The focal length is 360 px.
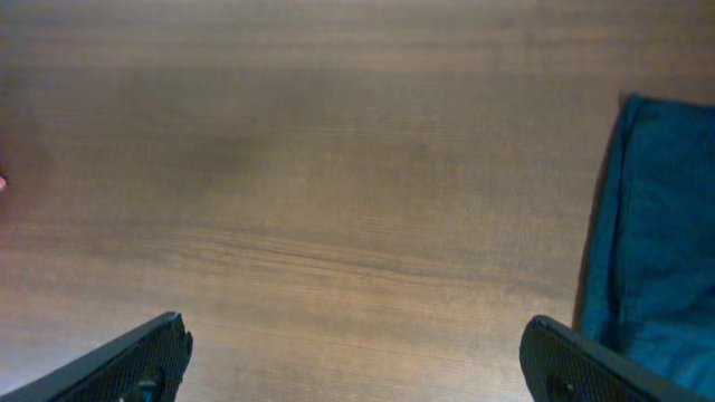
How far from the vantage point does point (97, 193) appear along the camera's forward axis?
47.1cm

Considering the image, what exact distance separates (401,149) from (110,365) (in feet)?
1.32

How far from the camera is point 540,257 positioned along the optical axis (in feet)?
1.26

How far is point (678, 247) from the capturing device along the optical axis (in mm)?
361

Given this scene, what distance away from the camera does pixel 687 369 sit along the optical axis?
31.9 cm

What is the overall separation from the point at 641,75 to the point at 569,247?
0.795ft

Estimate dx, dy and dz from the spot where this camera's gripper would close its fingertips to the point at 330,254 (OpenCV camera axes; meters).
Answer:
(-0.027, 0.027, 0.317)

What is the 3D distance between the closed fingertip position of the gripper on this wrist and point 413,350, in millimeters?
306

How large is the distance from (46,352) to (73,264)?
101mm

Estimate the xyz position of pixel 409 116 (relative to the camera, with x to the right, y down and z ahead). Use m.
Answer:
(0.069, -0.105, 0.456)

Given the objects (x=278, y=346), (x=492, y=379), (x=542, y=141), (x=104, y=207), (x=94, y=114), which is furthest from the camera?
(x=94, y=114)

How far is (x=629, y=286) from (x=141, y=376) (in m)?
0.41

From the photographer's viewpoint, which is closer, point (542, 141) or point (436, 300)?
point (436, 300)

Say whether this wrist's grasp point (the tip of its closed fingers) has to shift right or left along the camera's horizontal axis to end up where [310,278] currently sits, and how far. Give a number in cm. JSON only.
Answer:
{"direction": "left", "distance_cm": 4.9}

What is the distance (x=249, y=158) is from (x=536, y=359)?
16.73 inches

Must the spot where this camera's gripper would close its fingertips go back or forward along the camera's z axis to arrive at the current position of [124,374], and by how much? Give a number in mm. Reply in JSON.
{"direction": "back", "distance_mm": 25}

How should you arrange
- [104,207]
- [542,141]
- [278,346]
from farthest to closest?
[104,207]
[542,141]
[278,346]

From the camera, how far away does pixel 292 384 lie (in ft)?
1.22

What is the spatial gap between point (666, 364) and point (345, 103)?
1.394 feet

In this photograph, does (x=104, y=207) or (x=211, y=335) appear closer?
(x=211, y=335)

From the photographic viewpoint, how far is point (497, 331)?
1.205ft

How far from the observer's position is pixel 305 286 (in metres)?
0.40

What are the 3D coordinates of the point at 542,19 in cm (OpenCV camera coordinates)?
(25.1, -24.0, 47.9)

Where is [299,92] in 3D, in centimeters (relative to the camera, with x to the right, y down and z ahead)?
(-7.3, -14.5, 48.6)

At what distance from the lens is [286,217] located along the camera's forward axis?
1.417ft

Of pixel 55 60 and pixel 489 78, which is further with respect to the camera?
pixel 55 60

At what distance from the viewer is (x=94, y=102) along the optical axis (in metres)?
0.52
